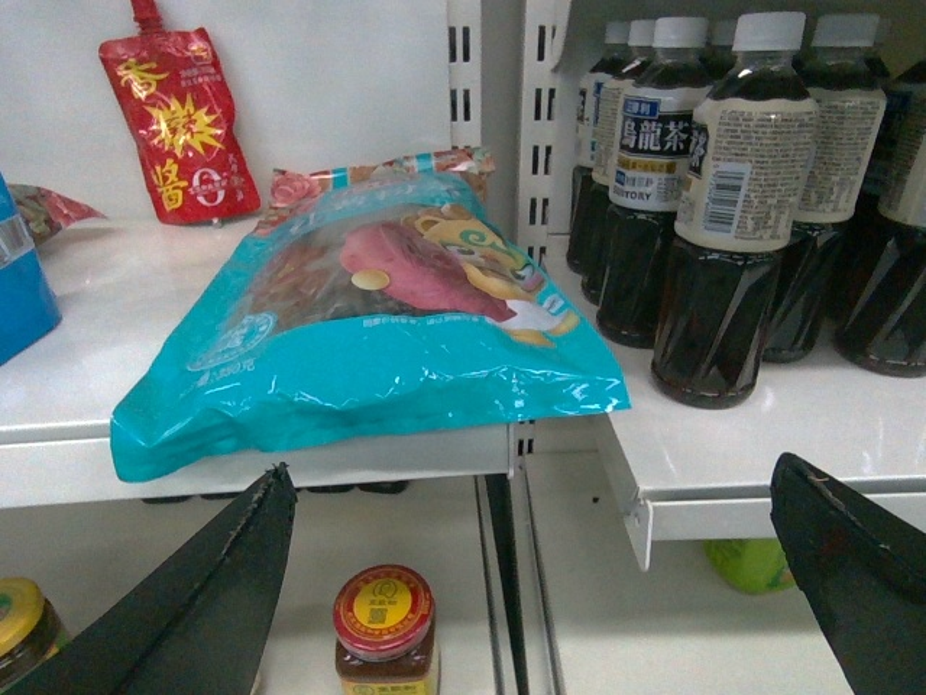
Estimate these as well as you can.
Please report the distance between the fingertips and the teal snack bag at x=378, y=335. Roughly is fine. Straight-line range from the fingertips to the teal snack bag at x=378, y=335: 17 cm.
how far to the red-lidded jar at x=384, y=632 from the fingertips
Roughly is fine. From the fingertips, the distance to the red-lidded jar at x=384, y=632 comes to 35 cm.
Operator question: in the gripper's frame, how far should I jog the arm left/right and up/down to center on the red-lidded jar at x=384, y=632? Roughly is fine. To line the gripper up with the red-lidded jar at x=384, y=632 in its own frame, it should move 7 cm left and 29 cm down.
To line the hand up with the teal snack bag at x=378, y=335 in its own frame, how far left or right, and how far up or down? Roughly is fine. The in-plane displacement from the gripper axis to the teal snack bag at x=378, y=335 amounts to 5 cm left and 5 cm down.
